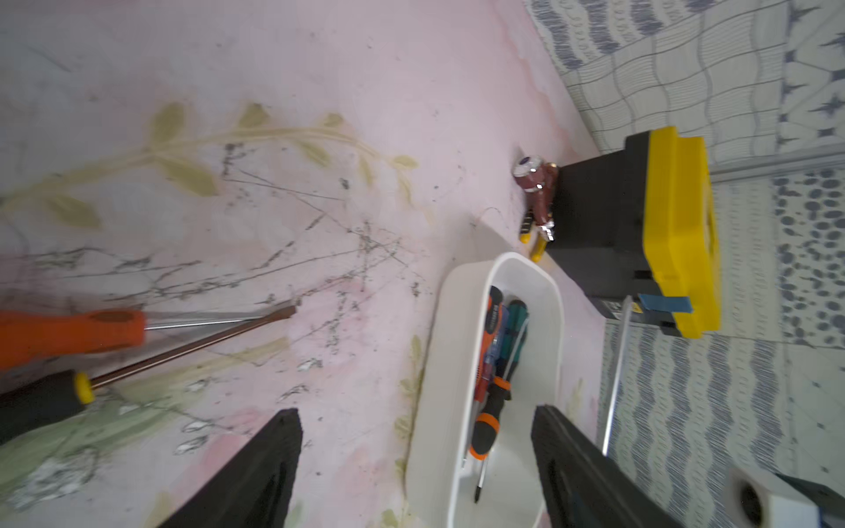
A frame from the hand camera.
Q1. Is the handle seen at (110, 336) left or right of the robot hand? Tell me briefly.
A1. left

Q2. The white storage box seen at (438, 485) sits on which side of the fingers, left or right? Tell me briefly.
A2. right

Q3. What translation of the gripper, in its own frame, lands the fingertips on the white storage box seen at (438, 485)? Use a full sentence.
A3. Move 0.017 m to the right, 0.158 m down and 0.065 m forward.

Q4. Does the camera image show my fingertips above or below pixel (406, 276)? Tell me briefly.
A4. The fingertips appear below pixel (406, 276) in the camera image.

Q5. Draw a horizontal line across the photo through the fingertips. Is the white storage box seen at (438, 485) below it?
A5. Yes.

